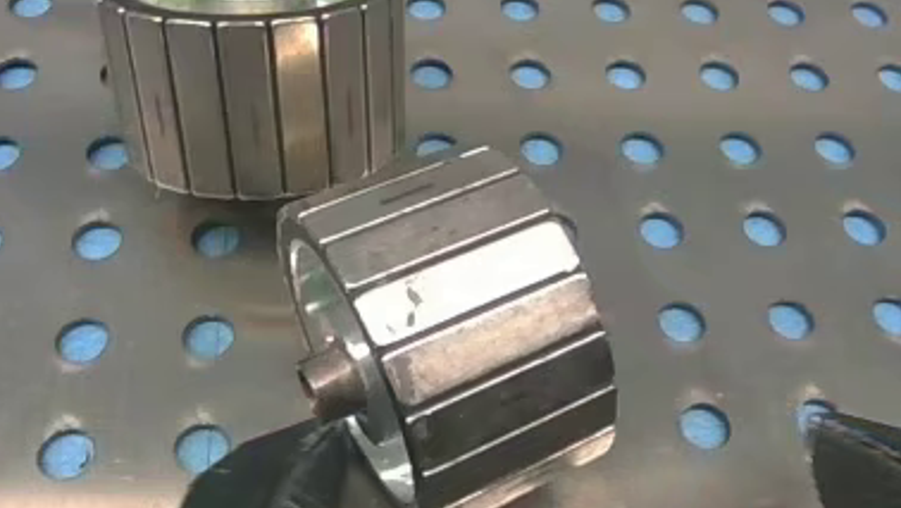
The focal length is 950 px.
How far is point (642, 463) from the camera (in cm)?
12.0
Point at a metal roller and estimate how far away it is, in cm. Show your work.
Pixel: (251, 48)
Endpoints: (108, 66), (399, 66)
Apparent size = 399 - 108 = 291 px
Actual size ≈ 3.6 cm
Distance = focal length · actual size / apparent size = 950 · 3.6 / 291 = 11.8 cm
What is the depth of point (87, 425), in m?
0.115
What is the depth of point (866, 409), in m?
0.128
